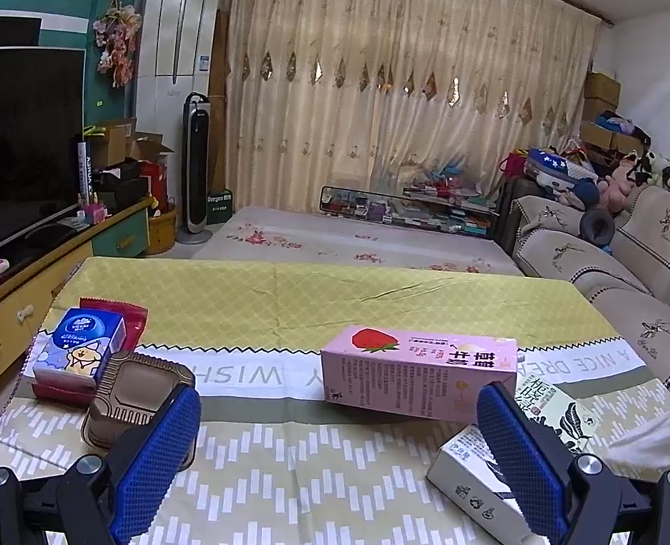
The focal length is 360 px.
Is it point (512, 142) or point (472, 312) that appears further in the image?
point (512, 142)

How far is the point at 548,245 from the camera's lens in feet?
5.54

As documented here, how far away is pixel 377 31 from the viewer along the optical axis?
2264mm

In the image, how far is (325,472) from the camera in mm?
184

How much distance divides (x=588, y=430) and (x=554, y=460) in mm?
184

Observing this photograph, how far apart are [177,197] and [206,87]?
78.7 centimetres

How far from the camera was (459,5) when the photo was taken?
206.9cm

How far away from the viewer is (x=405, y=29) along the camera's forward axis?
2233 mm

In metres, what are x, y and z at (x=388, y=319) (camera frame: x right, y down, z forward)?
(0.049, 0.042, 0.327)

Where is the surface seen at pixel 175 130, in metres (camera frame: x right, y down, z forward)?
(-1.046, -0.949, 2.104)

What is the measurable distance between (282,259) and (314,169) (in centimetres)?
125.0

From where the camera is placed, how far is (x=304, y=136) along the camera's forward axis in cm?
262.6

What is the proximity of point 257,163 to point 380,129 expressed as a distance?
3.226ft

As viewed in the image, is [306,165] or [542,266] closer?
[542,266]

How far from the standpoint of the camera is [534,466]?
0.218 ft

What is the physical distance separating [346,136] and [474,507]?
2.79m

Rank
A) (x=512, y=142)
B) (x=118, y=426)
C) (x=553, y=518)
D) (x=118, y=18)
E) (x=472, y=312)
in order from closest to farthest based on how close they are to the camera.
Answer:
(x=553, y=518), (x=118, y=426), (x=472, y=312), (x=118, y=18), (x=512, y=142)

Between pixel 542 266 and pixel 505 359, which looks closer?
pixel 505 359

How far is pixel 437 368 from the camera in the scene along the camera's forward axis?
180mm

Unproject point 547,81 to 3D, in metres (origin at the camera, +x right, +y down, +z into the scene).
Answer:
(1.671, -1.532, 2.222)

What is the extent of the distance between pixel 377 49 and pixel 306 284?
2631 mm

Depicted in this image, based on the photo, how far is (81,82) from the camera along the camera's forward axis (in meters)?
1.33

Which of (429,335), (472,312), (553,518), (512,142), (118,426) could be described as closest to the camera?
(553,518)
